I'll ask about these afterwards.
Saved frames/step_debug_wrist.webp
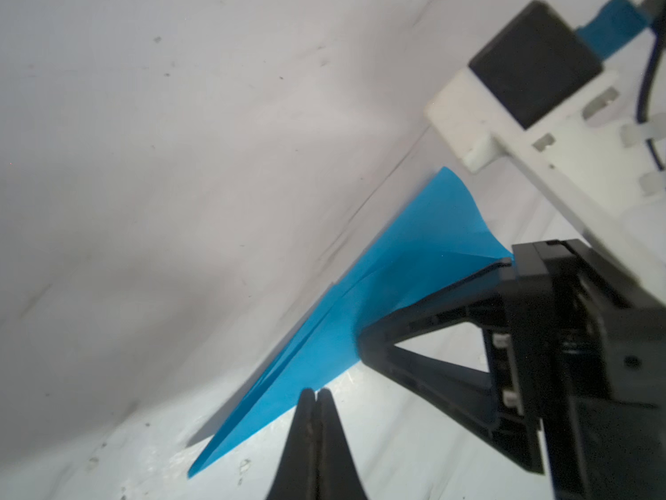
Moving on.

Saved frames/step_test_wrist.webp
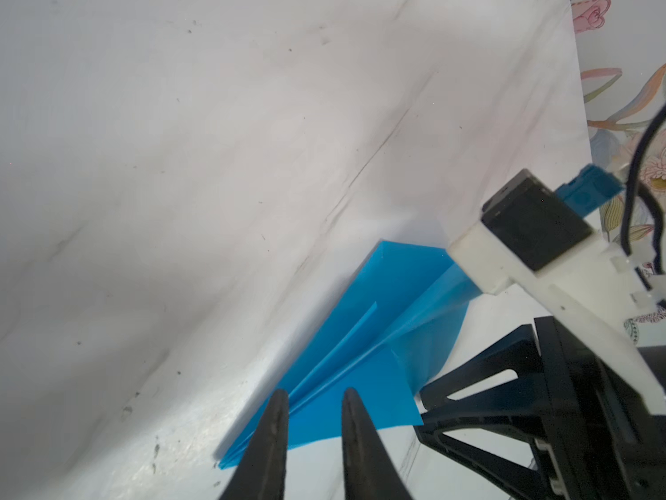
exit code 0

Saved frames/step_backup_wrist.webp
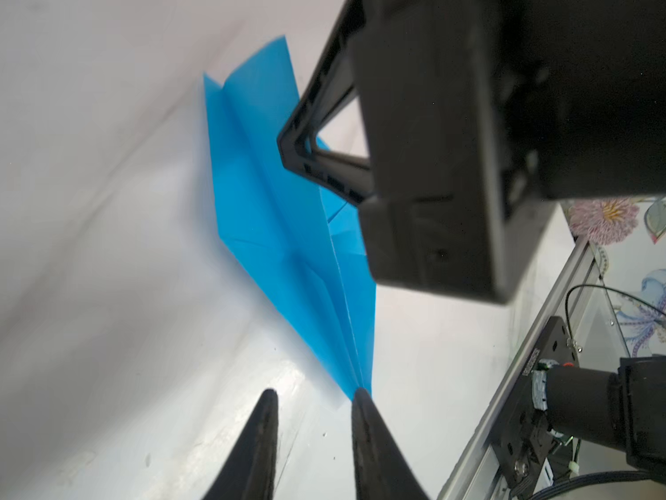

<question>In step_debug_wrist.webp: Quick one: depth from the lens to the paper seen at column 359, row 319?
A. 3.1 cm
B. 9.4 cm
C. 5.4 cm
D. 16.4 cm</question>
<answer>D.</answer>
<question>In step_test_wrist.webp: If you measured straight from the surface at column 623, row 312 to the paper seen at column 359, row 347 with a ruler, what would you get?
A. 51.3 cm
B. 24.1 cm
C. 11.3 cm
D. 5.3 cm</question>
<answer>C.</answer>
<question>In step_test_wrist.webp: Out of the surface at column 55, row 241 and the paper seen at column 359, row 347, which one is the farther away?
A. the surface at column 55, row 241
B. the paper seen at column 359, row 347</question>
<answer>B.</answer>
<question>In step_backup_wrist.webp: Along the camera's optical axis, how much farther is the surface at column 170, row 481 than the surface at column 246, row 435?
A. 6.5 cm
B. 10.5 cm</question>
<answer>A.</answer>
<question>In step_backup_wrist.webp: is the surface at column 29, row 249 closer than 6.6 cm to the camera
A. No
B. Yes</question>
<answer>A.</answer>
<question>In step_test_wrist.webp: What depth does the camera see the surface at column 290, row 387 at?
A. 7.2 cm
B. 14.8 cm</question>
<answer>B.</answer>
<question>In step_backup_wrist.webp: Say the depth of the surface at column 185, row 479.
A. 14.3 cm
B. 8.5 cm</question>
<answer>A.</answer>
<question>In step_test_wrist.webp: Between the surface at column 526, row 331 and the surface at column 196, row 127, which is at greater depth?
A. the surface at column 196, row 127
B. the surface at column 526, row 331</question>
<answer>B.</answer>
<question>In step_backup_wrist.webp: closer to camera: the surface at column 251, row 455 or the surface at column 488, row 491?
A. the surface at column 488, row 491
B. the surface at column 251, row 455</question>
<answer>B.</answer>
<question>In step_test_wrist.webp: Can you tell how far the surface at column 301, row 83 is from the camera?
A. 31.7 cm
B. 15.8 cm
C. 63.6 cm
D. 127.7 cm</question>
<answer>B.</answer>
